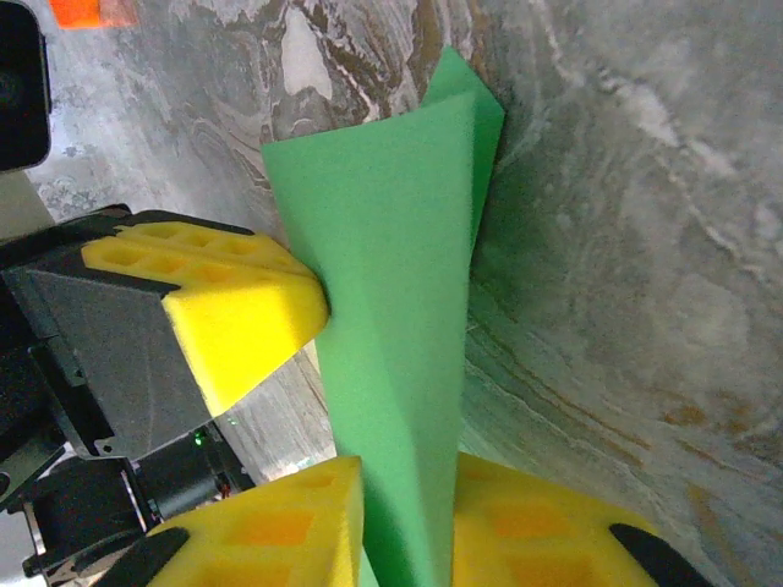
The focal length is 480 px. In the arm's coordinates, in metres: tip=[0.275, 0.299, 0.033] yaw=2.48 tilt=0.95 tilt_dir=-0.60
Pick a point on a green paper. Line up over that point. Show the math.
Green paper: at (376, 196)
Going straight down, the gripper lands at: (465, 434)
Error right in the image: about -0.017 m
Error up in the image: about 0.051 m
Image right, in the arm's axes = (cos(yaw), sin(yaw)) = (cos(2.48), sin(2.48)) = (-0.789, 0.614)
Image up, in the arm's axes = (-sin(yaw), cos(yaw)) = (-0.614, -0.789)
Move = error right * image right + error up * image up = -0.017 * (-0.789, 0.614) + 0.051 * (-0.614, -0.789) = (-0.018, -0.051) m
Target = tip + move = (0.275, 0.299) + (-0.018, -0.051) = (0.257, 0.248) m
Length of the move = sqrt((-0.018)^2 + (-0.051)^2) = 0.054 m
Lined up before the move (within 0.02 m)? 0.054 >= 0.02, so no
